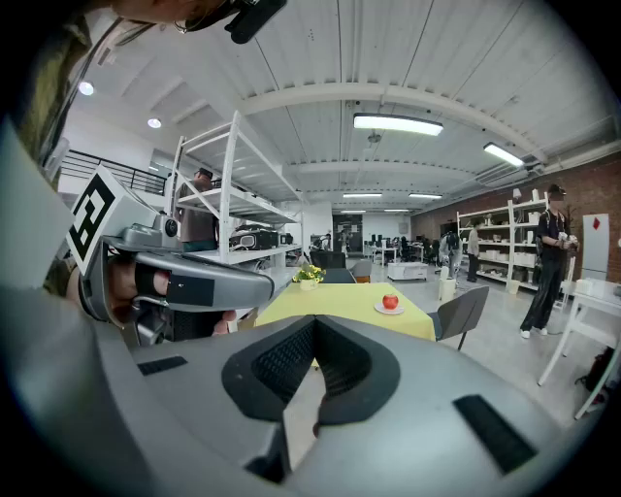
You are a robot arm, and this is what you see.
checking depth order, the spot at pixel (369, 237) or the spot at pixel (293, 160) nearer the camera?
The spot at pixel (293, 160).
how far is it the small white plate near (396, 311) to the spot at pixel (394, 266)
3.37 metres.
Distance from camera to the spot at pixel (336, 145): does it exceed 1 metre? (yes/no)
Yes.
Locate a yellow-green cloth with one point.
(340, 300)
